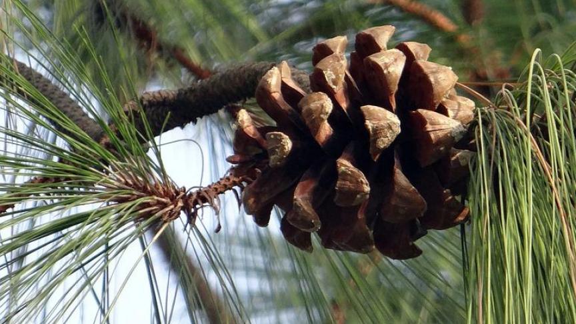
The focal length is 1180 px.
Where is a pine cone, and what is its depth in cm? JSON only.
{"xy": [358, 148], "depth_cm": 46.8}
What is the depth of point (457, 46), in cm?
57.8
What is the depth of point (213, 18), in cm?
62.3
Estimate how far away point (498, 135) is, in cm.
43.5
